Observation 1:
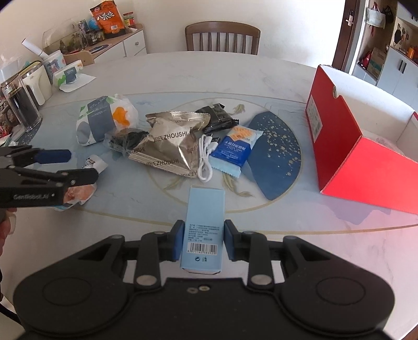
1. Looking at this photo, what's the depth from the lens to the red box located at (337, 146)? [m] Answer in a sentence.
I'd say 0.199 m.
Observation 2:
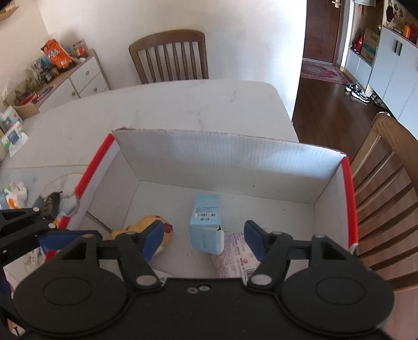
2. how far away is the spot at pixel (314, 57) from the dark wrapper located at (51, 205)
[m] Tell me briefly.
About 3.107 m.
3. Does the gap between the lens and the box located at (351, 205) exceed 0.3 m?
No.
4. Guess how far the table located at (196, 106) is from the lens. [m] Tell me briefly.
Approximately 0.409 m.
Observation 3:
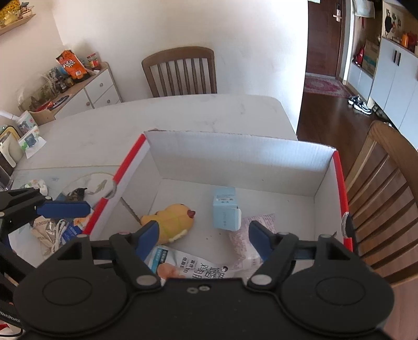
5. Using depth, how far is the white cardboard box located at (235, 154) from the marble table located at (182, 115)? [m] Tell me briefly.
approx 0.284 m
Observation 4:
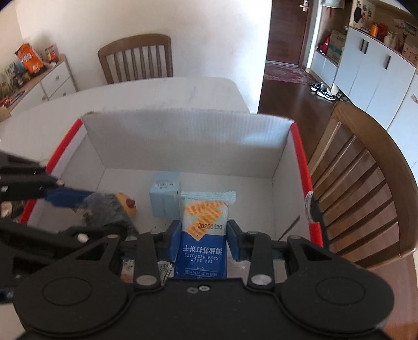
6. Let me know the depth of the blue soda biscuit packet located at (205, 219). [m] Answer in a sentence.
The depth is 0.146 m.
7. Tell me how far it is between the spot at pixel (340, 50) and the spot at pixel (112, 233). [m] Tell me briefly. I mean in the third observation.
Around 3.187 m, point to point.
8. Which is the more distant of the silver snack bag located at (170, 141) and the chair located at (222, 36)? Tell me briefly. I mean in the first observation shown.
Probably the chair.
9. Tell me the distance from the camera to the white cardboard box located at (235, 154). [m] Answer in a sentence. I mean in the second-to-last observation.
It's 0.270 m away.
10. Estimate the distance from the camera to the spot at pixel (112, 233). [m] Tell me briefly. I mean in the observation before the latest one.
Close to 0.230 m.
